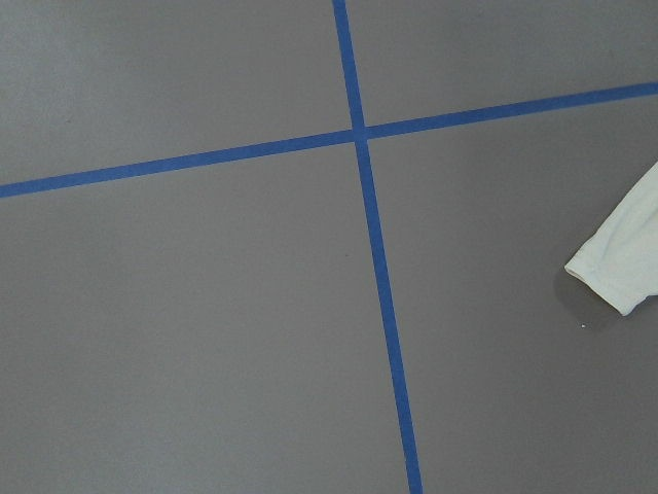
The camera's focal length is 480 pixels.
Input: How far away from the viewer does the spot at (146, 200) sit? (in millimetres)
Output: 381 mm
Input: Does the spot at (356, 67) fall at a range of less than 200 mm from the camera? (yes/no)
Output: No
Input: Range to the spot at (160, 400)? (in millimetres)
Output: 378 mm
